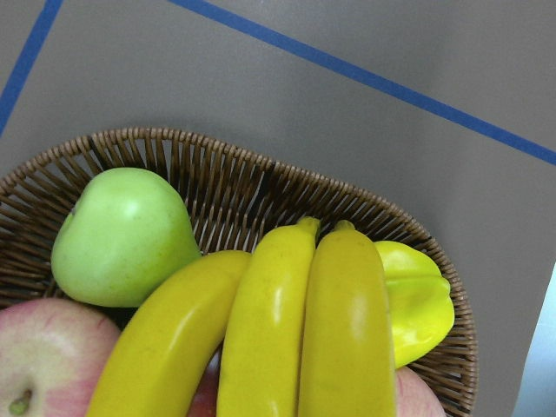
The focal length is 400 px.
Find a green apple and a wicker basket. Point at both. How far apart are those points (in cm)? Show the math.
Green apple: pixel (126, 236), depth ~ 18.4 cm
Wicker basket: pixel (240, 193), depth ~ 24.5 cm
Gap in the image plane ~ 5.1 cm
Depth gap = 24.5 - 18.4 = 6.1 cm
Distance = sqrt(gap in the image plane**2 + depth gap**2) = sqrt(5.1**2 + 6.1**2) = 8.0 cm
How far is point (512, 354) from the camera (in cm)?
29.9
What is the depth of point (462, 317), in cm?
25.5
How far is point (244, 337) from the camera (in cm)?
12.6
